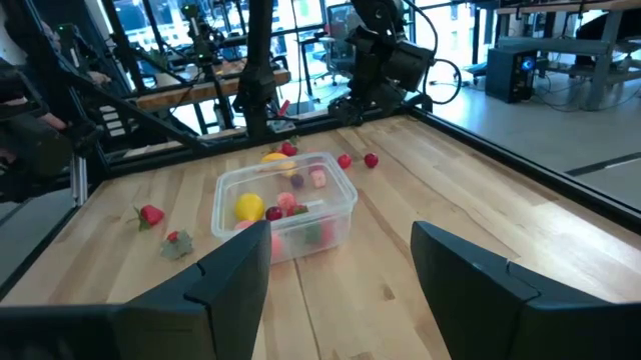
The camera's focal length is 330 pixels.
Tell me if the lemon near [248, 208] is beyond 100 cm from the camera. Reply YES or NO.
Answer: NO.
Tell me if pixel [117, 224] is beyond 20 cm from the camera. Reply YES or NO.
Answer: YES.
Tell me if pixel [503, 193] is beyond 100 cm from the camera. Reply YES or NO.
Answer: NO.
